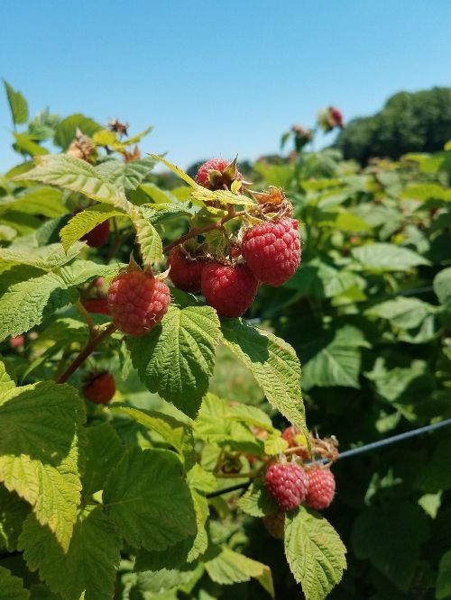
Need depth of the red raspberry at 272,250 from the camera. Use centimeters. 26.8cm
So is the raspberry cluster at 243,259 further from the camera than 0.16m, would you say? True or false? true
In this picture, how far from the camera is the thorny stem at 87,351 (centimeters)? 30.3cm
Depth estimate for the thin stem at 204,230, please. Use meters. 0.282m
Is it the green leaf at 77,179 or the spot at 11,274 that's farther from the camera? the spot at 11,274
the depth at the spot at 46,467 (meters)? 0.262m
